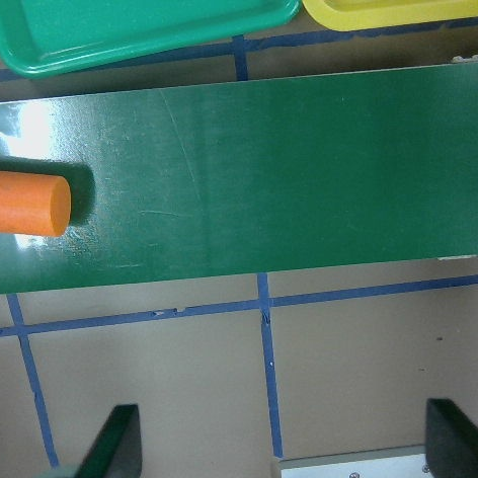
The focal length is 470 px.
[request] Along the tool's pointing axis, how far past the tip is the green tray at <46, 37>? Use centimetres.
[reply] about 26 cm
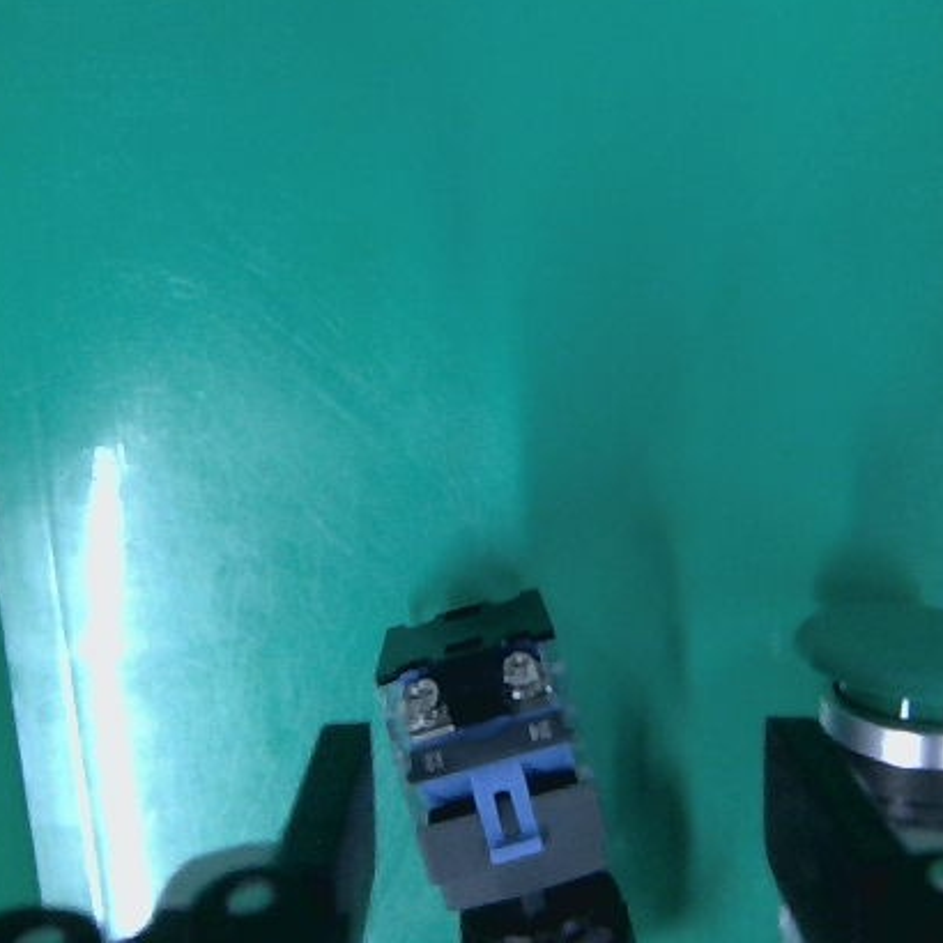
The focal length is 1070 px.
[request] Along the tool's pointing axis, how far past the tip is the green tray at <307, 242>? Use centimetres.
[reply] about 5 cm
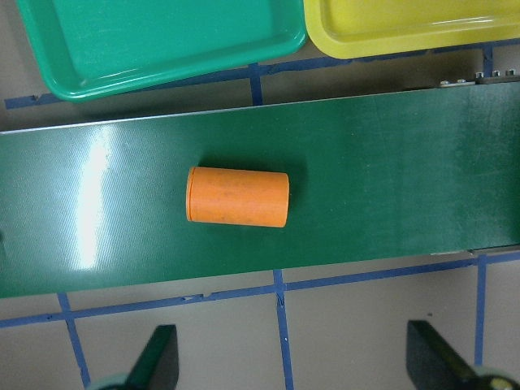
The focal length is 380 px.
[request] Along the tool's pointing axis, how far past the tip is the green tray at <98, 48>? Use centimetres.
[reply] about 22 cm
